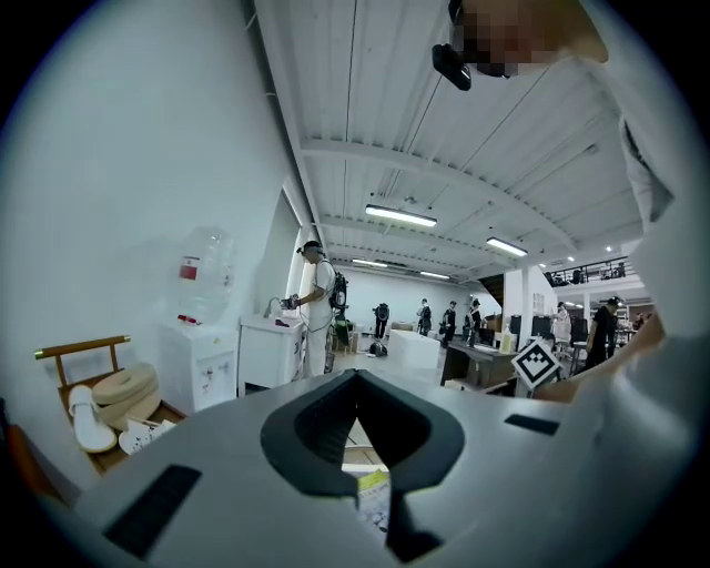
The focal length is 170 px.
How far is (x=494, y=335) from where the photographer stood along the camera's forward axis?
3925 millimetres

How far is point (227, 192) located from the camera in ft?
3.124

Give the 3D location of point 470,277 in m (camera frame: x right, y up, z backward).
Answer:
(3.666, 0.258, -4.504)

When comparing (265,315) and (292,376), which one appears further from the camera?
(265,315)

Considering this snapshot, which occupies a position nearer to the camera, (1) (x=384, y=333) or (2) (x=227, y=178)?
(2) (x=227, y=178)

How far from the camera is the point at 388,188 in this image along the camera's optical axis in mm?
2413

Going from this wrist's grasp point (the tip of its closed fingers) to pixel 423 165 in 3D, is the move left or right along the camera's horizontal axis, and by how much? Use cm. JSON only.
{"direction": "right", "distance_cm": 85.9}

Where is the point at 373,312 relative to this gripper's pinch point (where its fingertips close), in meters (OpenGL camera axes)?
(0.610, -0.684, -4.558)

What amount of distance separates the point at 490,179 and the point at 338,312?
2737 mm

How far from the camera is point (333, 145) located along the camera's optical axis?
163.8 centimetres

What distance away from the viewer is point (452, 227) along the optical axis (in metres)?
3.177

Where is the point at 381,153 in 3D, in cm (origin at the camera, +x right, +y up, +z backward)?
(35.1, 157.0, -166.1)

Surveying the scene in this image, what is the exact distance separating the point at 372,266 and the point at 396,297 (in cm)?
114.3

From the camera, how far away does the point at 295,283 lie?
3636mm

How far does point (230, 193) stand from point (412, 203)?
211.7cm

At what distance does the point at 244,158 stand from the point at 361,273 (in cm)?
401.5

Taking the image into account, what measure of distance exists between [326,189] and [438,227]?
2.450 metres

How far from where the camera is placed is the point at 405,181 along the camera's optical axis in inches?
86.21

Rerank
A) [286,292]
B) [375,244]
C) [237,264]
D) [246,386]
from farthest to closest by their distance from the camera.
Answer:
1. [375,244]
2. [286,292]
3. [246,386]
4. [237,264]

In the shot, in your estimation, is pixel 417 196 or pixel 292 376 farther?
pixel 417 196

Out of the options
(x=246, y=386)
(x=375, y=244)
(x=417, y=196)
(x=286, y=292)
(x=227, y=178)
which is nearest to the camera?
(x=227, y=178)

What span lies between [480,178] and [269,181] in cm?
269.1

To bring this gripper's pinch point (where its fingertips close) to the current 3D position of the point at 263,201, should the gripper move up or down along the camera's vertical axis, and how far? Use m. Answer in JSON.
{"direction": "up", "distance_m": 0.919}

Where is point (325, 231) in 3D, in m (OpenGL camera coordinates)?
(-0.652, 1.394, -4.094)

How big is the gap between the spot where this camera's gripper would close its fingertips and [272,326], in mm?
1509

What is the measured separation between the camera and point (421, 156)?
1.693m

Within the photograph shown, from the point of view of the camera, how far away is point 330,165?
6.874ft
